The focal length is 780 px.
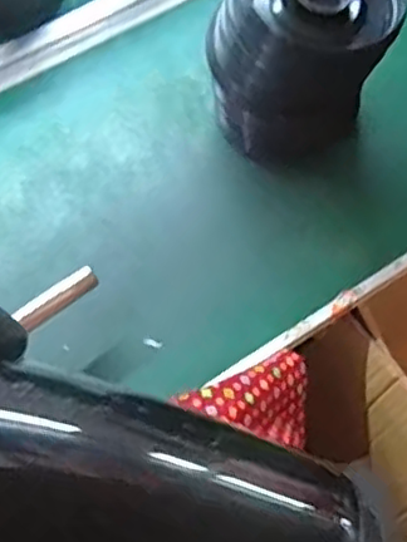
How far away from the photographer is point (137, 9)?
2.470 ft

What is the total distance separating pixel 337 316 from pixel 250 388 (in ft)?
0.387

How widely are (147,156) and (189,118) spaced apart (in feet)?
0.182

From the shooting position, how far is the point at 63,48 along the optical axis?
2.390 ft

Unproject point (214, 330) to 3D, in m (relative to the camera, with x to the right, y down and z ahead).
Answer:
(0.009, 0.048, 0.623)

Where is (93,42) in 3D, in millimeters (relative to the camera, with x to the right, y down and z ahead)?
(-102, -214, 736)

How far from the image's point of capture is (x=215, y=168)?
68.4cm

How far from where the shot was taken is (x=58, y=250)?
0.644 m

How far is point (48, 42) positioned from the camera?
0.727m

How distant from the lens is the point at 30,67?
0.718m

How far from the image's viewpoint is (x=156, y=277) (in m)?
0.639

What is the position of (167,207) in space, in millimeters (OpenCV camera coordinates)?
(-30, -54, 666)

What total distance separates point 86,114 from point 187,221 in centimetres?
13.6

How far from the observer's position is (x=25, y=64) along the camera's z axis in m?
0.716

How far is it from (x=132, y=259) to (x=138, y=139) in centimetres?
11.2

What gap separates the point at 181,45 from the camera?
28.95 inches

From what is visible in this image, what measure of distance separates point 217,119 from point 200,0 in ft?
0.456
